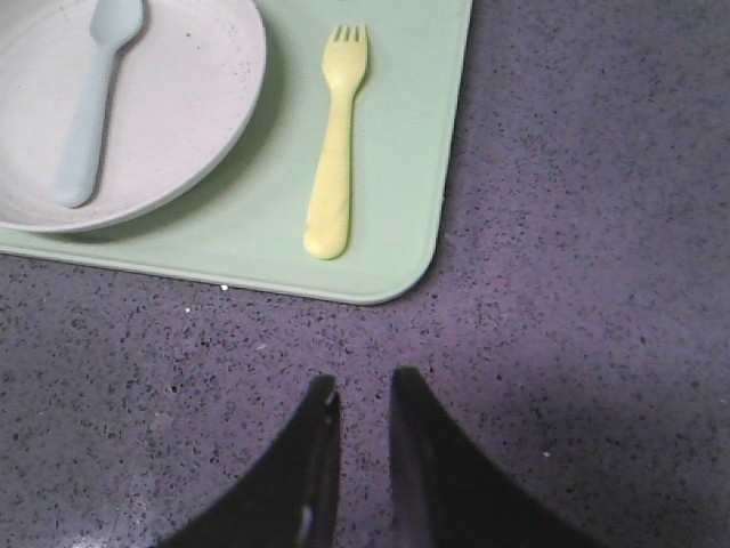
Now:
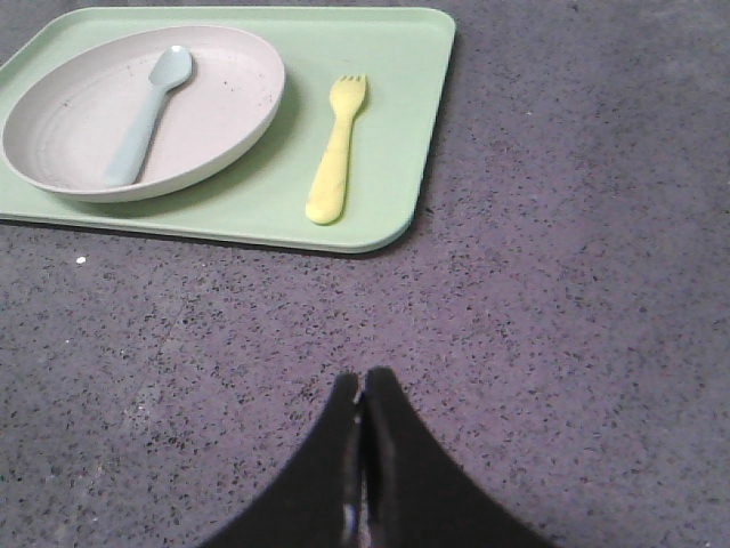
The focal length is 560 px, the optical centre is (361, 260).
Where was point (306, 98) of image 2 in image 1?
[293, 61]
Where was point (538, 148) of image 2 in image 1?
[579, 147]
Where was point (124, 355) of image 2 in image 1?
[109, 433]
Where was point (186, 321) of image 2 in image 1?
[175, 388]
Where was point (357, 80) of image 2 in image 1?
[355, 39]
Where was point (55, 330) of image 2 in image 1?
[25, 397]
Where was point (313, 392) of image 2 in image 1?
hidden
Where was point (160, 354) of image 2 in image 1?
[150, 432]
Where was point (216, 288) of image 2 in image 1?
[205, 343]
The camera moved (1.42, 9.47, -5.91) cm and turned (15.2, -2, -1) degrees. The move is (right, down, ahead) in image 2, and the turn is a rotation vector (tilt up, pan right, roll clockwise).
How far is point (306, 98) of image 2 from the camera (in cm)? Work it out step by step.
Same point in image 1: (293, 61)
Lens distortion: small
Without the rotation = (293, 61) rotated by (-15.2, 2, 1) degrees = (318, 217)
Disparity in y = 217 - 98 = 119 px
Pixels from centre = 217 - 260 = -43 px
Depth = (focal length * move down - pixels from centre * move ahead) / disparity = (560 * 9.47 - (-43) * (-5.91)) / 119 = (5303.2 - 254.13) / 119 = 5049.07 / 119 = 42.4 cm
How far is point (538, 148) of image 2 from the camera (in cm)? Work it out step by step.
Same point in image 1: (579, 147)
Lens distortion: small
Without the rotation = (579, 147) rotated by (-15.2, 2, 1) degrees = (599, 301)
Disparity in y = 301 - 148 = 153 px
Pixels from centre = 301 - 260 = 41 px
Depth = (focal length * move down - pixels from centre * move ahead) / disparity = (560 * 9.47 - 41 * (-5.91)) / 153 = (5303.2 - (-242.31)) / 153 = 5545.51 / 153 = 36.2 cm
